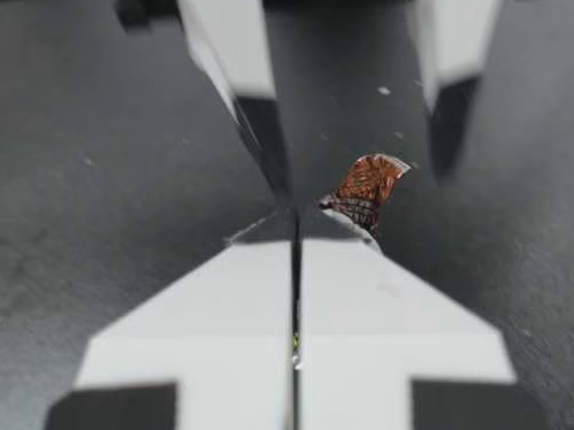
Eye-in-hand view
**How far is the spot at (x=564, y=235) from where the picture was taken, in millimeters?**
Looks like 365 millimeters.

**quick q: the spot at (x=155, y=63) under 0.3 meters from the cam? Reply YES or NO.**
NO

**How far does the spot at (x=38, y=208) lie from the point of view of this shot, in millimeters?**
It's about 428 millimeters away.

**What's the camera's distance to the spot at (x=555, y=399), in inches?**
It's roughly 12.4 inches from the lens.

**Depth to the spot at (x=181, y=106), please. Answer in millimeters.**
Approximately 464 millimeters.

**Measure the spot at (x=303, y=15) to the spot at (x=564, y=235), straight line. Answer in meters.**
Approximately 0.238 meters.

